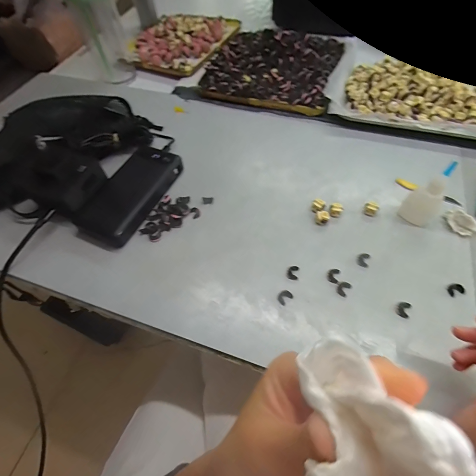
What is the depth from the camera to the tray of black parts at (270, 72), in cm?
53.3
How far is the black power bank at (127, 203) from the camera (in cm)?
38.2
